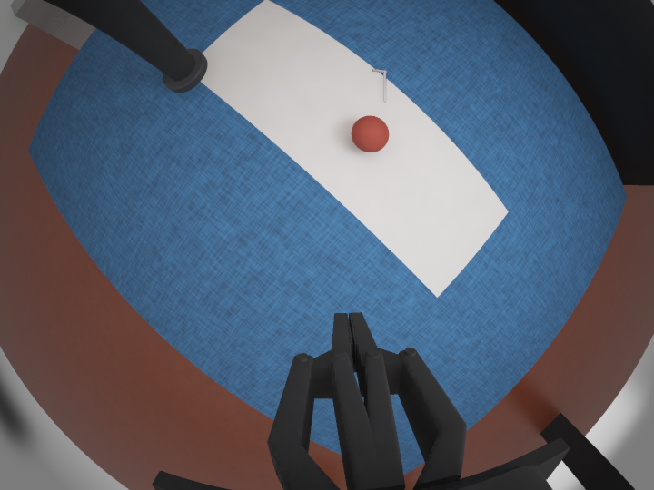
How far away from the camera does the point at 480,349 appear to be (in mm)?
451

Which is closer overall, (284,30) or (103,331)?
(284,30)

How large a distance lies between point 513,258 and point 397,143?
0.317 metres

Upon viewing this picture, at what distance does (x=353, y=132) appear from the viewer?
352mm

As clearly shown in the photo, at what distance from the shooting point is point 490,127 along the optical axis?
1.269 ft

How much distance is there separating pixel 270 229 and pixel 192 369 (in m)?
1.310

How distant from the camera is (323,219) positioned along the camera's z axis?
0.411 m

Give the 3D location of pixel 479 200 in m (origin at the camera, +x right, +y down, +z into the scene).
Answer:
(0.269, -0.080, 0.406)

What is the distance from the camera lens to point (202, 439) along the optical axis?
134.4 centimetres

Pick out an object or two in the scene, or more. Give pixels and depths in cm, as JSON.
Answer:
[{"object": "ball", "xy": [370, 133], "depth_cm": 33.7}, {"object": "hex key", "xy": [384, 82], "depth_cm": 37.2}]

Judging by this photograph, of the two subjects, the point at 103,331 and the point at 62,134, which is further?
the point at 103,331

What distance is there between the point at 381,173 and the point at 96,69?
714 millimetres

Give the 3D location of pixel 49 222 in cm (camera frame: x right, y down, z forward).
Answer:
(-198.8, -15.9, 111.2)

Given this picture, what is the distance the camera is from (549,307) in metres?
0.441

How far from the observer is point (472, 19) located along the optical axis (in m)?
0.348

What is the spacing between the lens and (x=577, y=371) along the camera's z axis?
4.342 feet

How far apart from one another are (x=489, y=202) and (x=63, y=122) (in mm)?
991

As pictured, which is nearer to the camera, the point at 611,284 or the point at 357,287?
the point at 357,287
